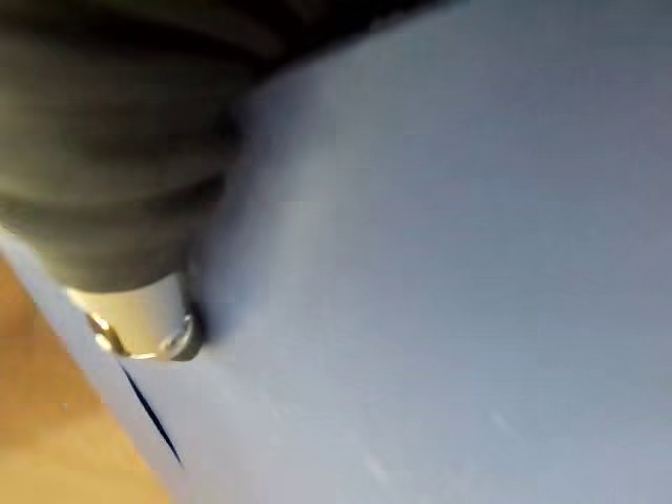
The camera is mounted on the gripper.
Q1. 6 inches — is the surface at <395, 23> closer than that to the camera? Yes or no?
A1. yes

